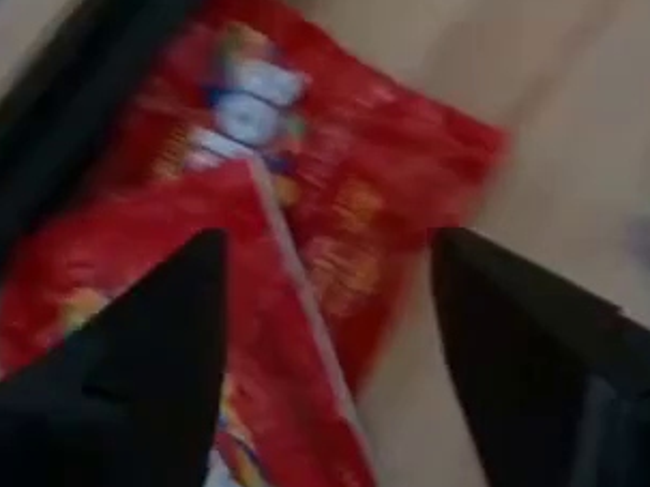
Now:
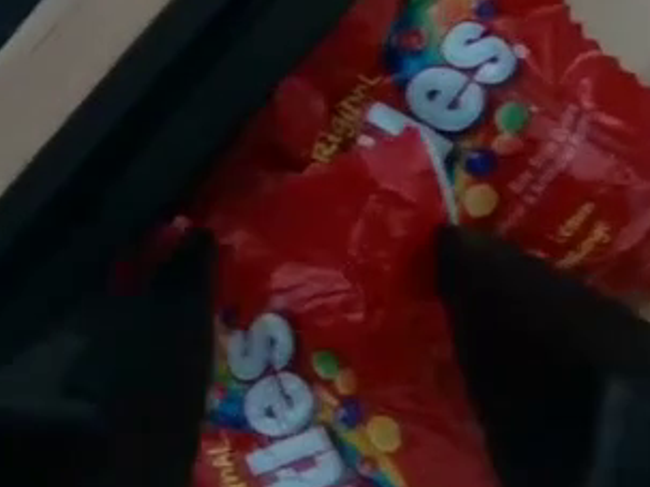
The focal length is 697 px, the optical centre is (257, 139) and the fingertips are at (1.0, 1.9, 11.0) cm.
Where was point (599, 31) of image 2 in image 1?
[368, 58]
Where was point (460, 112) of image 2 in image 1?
[262, 130]
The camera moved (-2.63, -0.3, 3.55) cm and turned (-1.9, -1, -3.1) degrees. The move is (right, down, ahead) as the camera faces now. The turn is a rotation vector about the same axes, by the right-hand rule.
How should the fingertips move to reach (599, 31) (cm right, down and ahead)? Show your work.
In image 1: (368, 58)
Lens distortion: small
With the camera's turn undone = (368, 58) rotated by (1.9, 1, 3.1) degrees = (386, 41)
Parallax in x = 386 - 599 = -213 px
Pixels from centre = 386 - 257 = 129 px
Depth = (focal length * move right - pixels from centre * move ahead) / parallax = (697 * (-2.63) - 129 * 3.55) / (-213) = (-1833.11 - 457.95) / (-213) = -2291.06 / (-213) = 10.8 cm
Right of the camera = (x - centre x) * depth / focal length = (599 - 257) * 10.8 / 697 = 5.3 cm
Down from the camera = (y - centre y) * depth / focal length = (31 - 139) * 10.8 / 697 = -1.7 cm
Offset = (right, down, depth) - fingertips = (5.3, -1.7, 10.8) - (1.0, 1.9, 11.0) = (4.3, -3.6, -0.2) cm
Is that point where the fingertips would close? no
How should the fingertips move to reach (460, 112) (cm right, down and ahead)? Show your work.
In image 1: (262, 130)
Lens distortion: small
With the camera's turn undone = (262, 130) rotated by (1.9, 1, 3.1) degrees = (275, 107)
Parallax in x = 275 - 460 = -185 px
Pixels from centre = 275 - 257 = 18 px
Depth = (focal length * move right - pixels from centre * move ahead) / parallax = (697 * (-2.63) - 18 * 3.55) / (-185) = (-1833.11 - 63.9) / (-185) = -1897.01 / (-185) = 10.3 cm
Right of the camera = (x - centre x) * depth / focal length = (460 - 257) * 10.3 / 697 = 3.0 cm
Down from the camera = (y - centre y) * depth / focal length = (112 - 139) * 10.3 / 697 = -0.4 cm
Offset = (right, down, depth) - fingertips = (3.0, -0.4, 10.3) - (1.0, 1.9, 11.0) = (2.0, -2.3, -0.7) cm
Is that point where the fingertips would close? no
